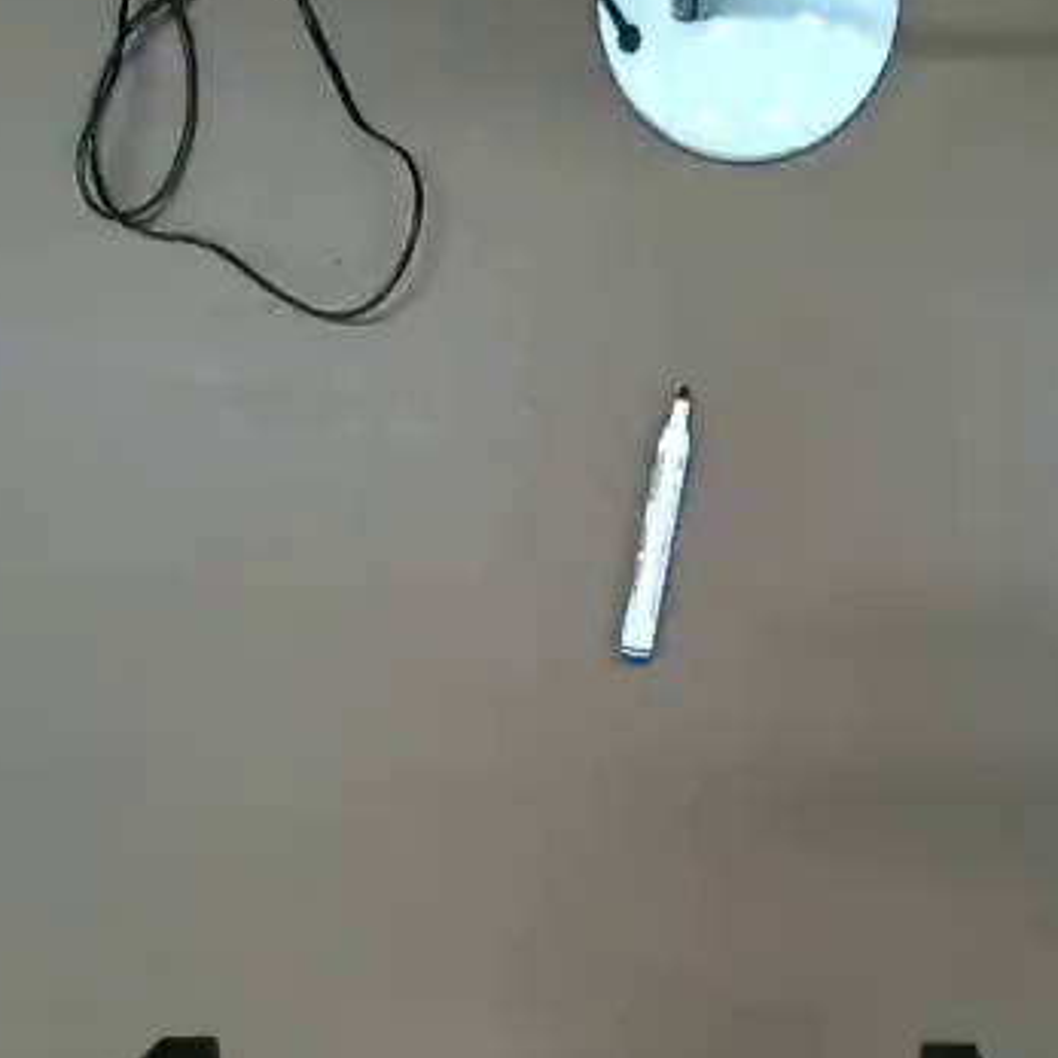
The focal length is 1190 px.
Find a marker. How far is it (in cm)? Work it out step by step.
Location: (672, 452)
Endpoints: (634, 663), (684, 387)
Size in the image = √((684 - 634)² + (663 - 387)²) = 280 px
True size ≈ 13.7 cm
Distance = focal length × true size / size in the image = 1190 × 13.7 / 280 = 58.2 cm
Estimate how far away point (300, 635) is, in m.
0.593
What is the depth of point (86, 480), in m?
0.580
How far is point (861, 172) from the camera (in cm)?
56.2
